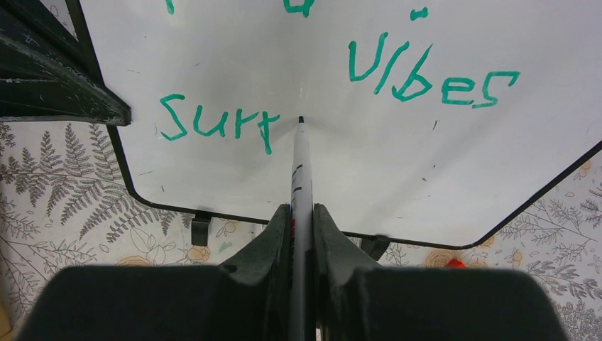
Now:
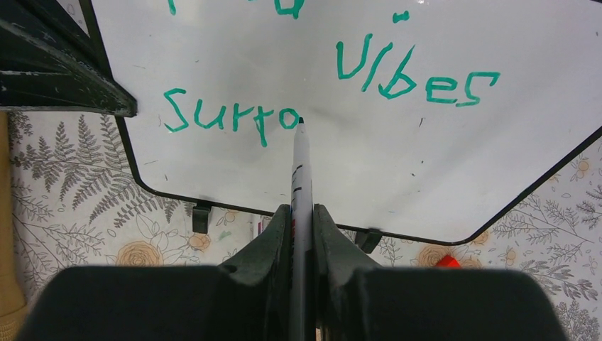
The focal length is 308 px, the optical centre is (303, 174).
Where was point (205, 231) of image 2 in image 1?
[205, 244]
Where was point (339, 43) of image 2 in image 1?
[352, 43]
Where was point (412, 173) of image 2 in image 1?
[423, 178]
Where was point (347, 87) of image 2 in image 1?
[359, 90]
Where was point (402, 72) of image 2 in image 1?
[418, 72]
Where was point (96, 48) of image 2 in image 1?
[85, 52]
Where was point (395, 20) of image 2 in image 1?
[413, 18]
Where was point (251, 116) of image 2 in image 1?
[255, 122]
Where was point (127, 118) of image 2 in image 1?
[120, 127]
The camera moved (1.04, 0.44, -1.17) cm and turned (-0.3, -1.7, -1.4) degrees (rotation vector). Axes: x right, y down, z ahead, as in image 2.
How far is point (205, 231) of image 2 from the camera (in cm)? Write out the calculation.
In image 1: (205, 244)
Lens distortion: small
With the camera's turn undone = (205, 244) rotated by (0.3, 1.7, 1.4) degrees = (213, 239)
Shift in x = 213 - 205 = 8 px, too small to triangulate
Depth by eye ≈ 26.3 cm
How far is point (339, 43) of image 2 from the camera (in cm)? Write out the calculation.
In image 1: (352, 43)
Lens distortion: small
With the camera's turn undone = (352, 43) rotated by (0.3, 1.7, 1.4) degrees = (365, 42)
Shift in x = 365 - 339 = 26 px
Pixels from centre = 365 - 303 = 62 px
Depth = (focal length * move right - pixels from centre * move ahead) / shift = (308 * 1.04 - 62 * (-1.17)) / 26 = (320.32 - (-72.54)) / 26 = 392.86 / 26 = 15.1 cm
